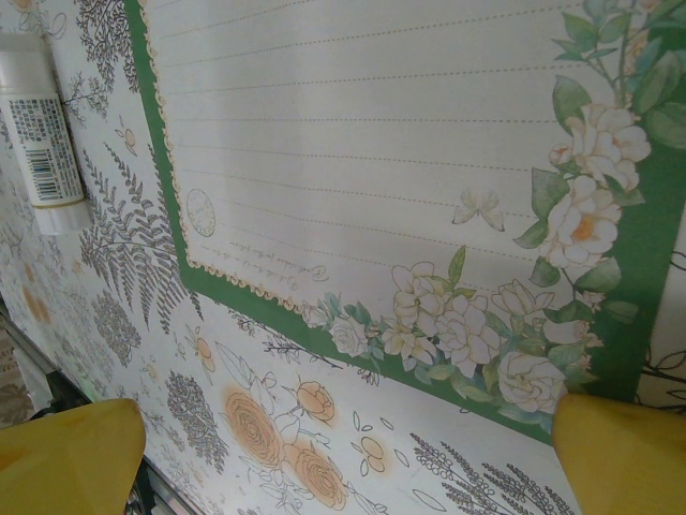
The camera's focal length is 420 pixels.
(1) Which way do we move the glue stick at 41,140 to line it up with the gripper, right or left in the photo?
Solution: right
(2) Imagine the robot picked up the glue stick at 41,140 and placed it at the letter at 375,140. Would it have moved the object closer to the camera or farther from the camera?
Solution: closer
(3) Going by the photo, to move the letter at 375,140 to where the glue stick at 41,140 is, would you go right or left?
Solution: left
